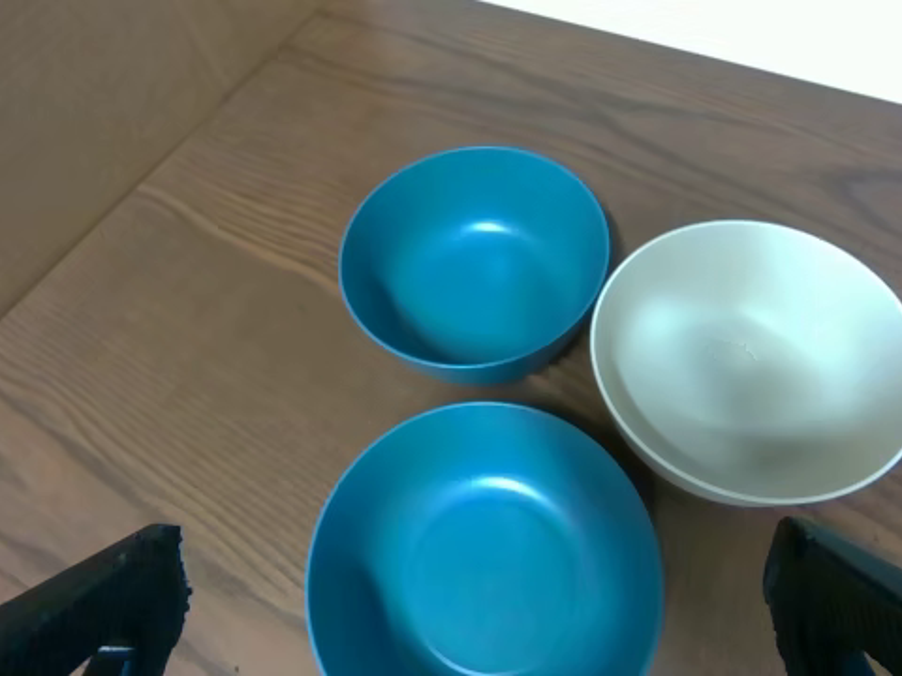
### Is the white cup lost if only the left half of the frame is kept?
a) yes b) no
a) yes

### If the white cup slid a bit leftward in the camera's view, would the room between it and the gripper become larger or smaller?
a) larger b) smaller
b) smaller

